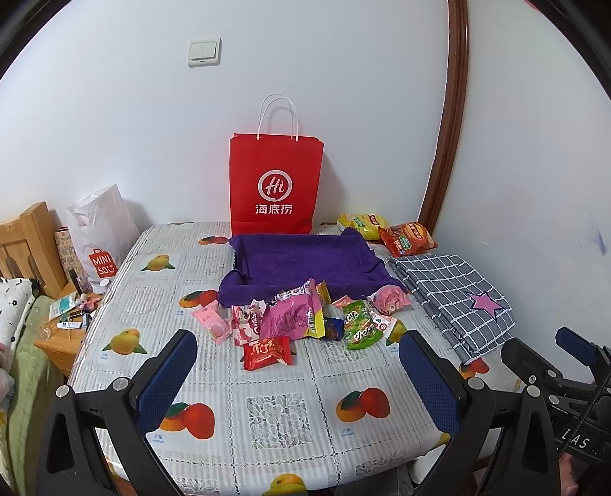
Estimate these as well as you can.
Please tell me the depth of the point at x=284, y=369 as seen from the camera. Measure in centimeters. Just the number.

32.1

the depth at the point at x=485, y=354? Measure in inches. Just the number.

14.0

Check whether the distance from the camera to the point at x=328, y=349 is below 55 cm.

yes

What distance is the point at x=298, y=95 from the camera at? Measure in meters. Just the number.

0.570

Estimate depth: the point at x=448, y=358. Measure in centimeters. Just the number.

35.4

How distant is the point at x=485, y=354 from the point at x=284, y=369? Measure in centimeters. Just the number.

40.1

